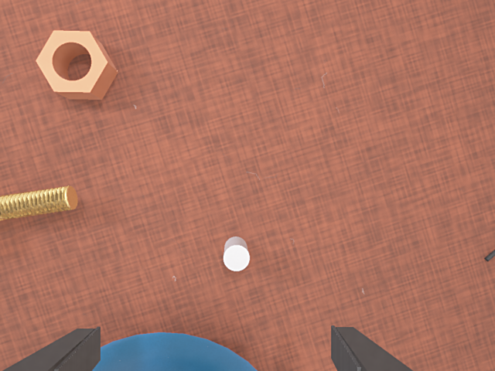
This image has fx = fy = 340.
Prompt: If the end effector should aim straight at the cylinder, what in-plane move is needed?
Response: The move is 0.6 cm right and 1.8 cm up.

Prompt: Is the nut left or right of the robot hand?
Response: I'm going with left.

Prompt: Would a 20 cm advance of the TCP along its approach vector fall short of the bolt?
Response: Nope.

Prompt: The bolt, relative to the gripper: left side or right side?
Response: Pretty sure it's left.

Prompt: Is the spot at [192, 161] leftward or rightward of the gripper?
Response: Hmm, left.

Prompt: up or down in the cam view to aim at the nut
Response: That's a move up.

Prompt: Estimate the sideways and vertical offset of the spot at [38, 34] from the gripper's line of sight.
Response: Correction is 13.0 cm left and 16.4 cm up.

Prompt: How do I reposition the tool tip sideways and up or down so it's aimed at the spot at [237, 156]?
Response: About 0.7 cm right and 8.1 cm up.

